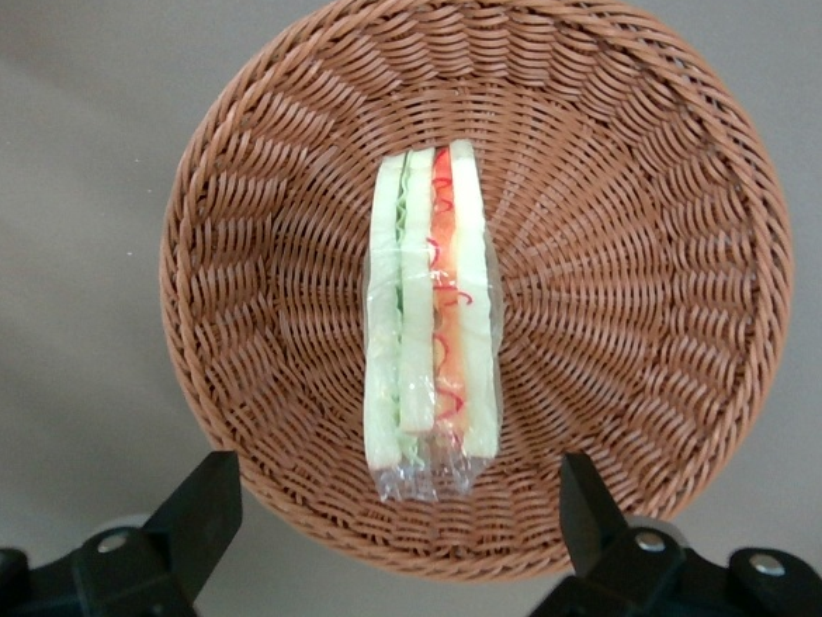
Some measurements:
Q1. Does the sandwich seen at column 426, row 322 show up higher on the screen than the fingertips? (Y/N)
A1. Y

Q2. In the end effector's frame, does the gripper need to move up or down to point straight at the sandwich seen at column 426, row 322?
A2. up

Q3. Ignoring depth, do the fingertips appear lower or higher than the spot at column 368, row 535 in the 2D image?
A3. higher

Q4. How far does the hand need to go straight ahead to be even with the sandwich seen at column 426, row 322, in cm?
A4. 5cm

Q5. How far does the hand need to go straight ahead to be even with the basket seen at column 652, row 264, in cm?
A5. 13cm

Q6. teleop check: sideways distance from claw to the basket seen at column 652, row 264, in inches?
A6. 5in right

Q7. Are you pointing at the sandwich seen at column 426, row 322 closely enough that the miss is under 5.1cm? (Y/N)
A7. Y

